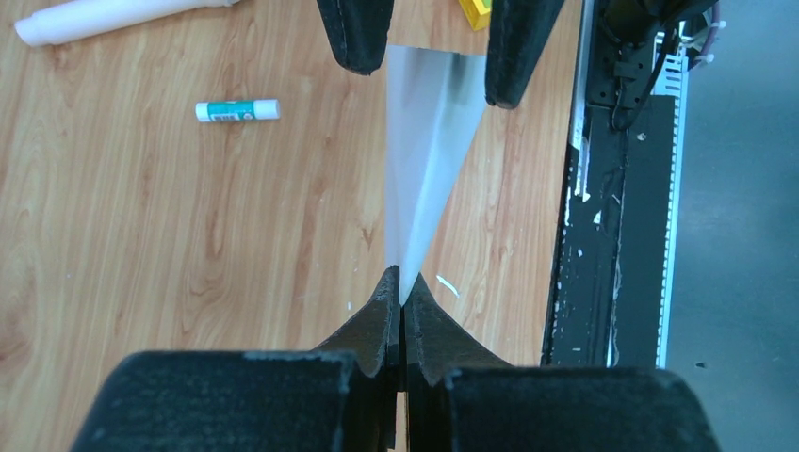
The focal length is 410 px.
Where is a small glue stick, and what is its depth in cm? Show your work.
Position in the image: (236, 110)
Edges: (195, 112), (279, 109)
Apparent size = √((279 - 195)² + (112 - 109)²) = 84 px
Real size ≈ 8.6 cm
Depth = focal length · real size / apparent size = 410 · 8.6 / 84 = 42.0 cm
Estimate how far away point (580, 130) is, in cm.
45.6
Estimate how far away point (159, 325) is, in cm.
41.5
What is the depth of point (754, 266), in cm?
45.7
